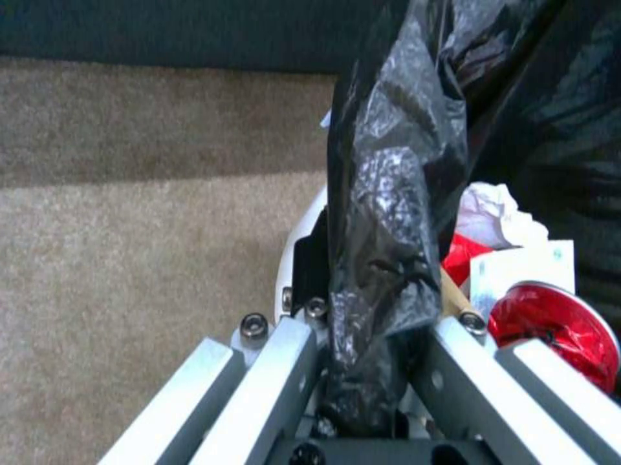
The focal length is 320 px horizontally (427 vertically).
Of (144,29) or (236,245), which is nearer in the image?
(144,29)

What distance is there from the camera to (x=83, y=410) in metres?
0.328

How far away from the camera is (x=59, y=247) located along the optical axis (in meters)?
0.355

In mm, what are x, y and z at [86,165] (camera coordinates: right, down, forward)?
(-273, -60, 385)

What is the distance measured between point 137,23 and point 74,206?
0.776 ft

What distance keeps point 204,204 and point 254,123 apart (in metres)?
0.123

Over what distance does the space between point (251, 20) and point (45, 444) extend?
0.362m

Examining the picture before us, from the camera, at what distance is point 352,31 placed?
0.264 m

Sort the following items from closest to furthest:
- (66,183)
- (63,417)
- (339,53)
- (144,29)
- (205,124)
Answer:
(144,29), (339,53), (63,417), (66,183), (205,124)

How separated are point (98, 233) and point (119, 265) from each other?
3.9 centimetres

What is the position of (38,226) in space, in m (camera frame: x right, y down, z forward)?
(-0.305, -0.003, 0.354)

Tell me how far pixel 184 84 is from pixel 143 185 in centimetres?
13.1

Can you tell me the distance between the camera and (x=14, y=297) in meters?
0.331

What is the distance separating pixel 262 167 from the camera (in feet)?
1.506

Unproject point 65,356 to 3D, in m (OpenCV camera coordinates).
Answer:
(-0.259, 0.101, 0.333)

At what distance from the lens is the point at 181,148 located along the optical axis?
16.87 inches

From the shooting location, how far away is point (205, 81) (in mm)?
465

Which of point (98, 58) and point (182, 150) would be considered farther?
point (182, 150)

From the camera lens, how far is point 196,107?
1.478ft

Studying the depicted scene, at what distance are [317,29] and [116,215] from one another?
0.963 feet

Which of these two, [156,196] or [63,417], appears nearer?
[63,417]

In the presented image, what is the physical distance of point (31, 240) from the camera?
1.143 ft

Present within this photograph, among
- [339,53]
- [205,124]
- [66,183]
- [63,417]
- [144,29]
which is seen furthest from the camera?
[205,124]
